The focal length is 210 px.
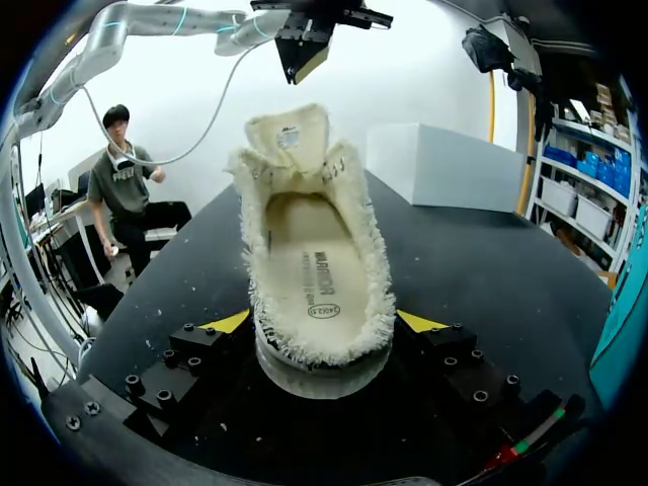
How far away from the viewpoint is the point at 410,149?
1.071 ft

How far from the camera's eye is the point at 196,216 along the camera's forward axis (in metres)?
0.30

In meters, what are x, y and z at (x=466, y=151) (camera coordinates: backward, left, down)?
(-0.298, -0.251, -0.159)

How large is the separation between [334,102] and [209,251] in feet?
4.78

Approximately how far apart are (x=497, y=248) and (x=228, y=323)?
303 millimetres

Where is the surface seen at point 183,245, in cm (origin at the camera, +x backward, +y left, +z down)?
(-21.7, 16.9, 0.6)

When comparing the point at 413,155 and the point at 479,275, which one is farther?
the point at 413,155

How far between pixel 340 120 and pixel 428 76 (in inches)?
33.29

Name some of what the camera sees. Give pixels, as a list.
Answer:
- tongue (289, 137)

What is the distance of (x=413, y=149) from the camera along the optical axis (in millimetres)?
316

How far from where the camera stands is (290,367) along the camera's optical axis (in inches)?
3.14

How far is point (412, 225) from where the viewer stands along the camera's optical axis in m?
0.27

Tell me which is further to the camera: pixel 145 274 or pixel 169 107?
pixel 169 107

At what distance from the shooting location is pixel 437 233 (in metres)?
0.25

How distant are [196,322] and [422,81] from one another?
6.103ft

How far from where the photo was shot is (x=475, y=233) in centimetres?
25.3

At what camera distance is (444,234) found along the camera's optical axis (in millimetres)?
248

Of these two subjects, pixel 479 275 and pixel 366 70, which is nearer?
pixel 479 275
